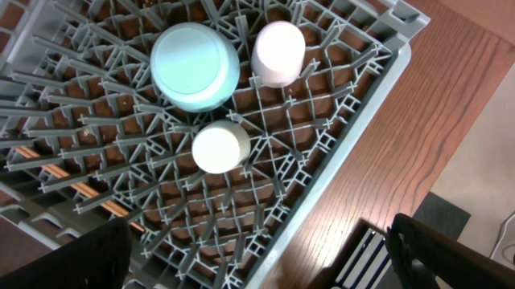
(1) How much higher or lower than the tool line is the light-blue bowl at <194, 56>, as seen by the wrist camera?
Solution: Up: 0.035 meters.
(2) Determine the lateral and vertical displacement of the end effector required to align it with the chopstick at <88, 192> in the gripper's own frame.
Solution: Left: 0.267 meters, then down: 0.172 meters.
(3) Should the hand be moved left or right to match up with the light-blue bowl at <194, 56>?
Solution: Left.
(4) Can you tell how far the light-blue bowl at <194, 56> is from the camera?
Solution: 0.318 meters.
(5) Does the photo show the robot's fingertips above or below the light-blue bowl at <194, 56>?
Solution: Below.
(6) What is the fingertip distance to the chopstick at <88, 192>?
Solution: 0.417 meters.
